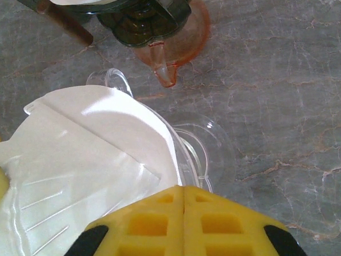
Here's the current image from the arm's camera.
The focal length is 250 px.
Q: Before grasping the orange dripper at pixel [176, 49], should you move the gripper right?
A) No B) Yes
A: A)
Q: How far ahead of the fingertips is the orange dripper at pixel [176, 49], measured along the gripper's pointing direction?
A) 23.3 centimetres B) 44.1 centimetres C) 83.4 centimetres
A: A)
